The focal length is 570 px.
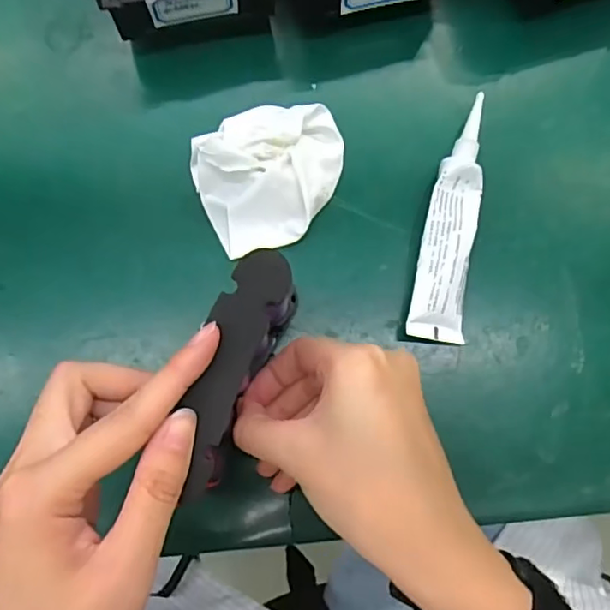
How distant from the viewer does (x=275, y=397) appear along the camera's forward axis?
29.7 cm

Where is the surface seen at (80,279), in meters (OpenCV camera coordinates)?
(-0.136, -0.015, 0.346)

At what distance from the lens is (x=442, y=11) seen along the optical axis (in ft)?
1.278

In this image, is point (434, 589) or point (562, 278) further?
point (562, 278)

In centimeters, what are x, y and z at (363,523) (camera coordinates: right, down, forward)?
(2.4, 8.8, 23.2)

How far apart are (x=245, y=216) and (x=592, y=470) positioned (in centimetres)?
25.0

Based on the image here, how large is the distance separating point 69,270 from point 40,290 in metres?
0.021

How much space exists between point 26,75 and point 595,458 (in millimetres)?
420

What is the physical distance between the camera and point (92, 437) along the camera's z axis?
0.210m

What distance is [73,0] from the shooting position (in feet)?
1.221

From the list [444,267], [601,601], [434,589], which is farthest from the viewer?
[601,601]

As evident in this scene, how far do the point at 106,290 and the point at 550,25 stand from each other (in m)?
0.340

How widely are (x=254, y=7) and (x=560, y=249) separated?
0.241m

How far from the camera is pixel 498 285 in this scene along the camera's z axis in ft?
1.141

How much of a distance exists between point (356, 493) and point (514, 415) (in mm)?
146

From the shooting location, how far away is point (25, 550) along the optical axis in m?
0.195

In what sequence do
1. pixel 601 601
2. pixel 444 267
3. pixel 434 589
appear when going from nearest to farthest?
pixel 434 589, pixel 444 267, pixel 601 601

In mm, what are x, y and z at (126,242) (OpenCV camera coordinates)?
(-110, -39, 352)

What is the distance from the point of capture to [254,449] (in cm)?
26.4

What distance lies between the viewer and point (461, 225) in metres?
0.335

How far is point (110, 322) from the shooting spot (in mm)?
339

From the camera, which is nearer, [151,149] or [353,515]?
[353,515]

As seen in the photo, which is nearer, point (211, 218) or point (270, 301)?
point (270, 301)
